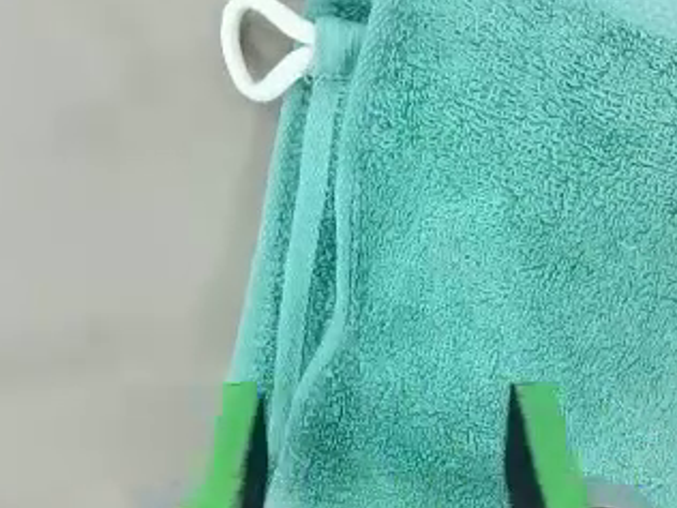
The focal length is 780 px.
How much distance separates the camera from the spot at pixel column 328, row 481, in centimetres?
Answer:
23 cm
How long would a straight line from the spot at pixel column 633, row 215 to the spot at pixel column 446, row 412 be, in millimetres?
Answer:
77 mm
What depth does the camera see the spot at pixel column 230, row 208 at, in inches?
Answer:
9 in
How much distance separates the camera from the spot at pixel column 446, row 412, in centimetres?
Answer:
22 cm
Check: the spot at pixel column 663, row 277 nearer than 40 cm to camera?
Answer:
yes
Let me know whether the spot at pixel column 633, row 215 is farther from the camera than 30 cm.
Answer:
no
